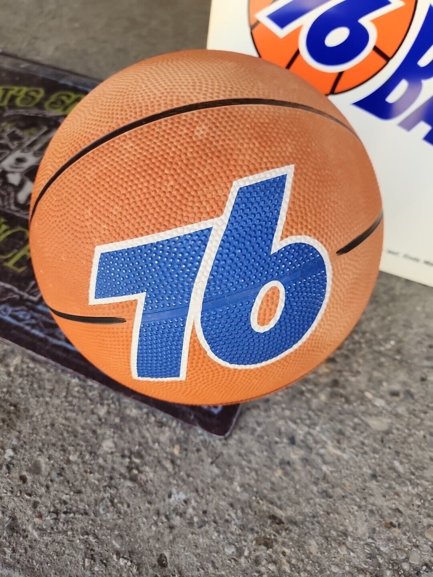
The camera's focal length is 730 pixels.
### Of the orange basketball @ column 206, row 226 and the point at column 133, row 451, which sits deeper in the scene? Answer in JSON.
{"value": "point at column 133, row 451"}

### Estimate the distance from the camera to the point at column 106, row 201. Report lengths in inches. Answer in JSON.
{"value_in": 19.1}

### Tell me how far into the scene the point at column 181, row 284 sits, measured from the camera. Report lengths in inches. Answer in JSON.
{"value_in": 18.9}

